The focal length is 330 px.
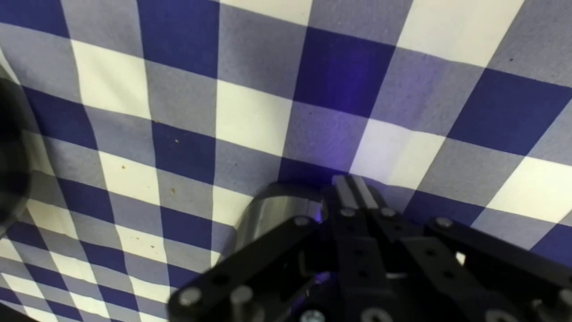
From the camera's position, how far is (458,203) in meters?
0.21

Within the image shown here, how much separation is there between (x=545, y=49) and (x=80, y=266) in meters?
0.42

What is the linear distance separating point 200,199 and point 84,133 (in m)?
0.09

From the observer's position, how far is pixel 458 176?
0.20 metres

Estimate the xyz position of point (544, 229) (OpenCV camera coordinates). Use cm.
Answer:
(16.3, 4.3, 20.7)

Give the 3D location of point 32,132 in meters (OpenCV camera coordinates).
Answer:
(-0.183, -0.021, 0.239)

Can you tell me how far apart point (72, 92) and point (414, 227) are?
0.21m

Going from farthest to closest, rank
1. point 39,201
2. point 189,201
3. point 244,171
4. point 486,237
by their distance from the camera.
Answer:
point 39,201 > point 189,201 > point 244,171 > point 486,237

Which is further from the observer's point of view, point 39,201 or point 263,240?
point 39,201

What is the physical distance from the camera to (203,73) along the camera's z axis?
0.18 m

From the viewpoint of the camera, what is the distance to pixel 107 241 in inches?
12.26

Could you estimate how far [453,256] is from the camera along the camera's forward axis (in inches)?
3.84

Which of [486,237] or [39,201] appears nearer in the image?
[486,237]

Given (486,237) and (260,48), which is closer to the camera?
(486,237)

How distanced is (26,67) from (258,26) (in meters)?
0.15

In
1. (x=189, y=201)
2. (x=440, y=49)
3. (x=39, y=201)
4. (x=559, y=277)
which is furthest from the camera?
(x=39, y=201)

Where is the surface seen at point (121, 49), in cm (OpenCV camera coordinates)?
(-9.2, -6.3, 18.5)

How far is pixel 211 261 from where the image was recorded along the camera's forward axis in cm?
30.0

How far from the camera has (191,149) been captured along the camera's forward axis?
0.725 feet

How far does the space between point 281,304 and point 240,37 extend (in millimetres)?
128

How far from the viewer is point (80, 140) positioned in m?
0.23

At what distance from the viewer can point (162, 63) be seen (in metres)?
0.19

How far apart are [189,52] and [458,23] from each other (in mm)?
134
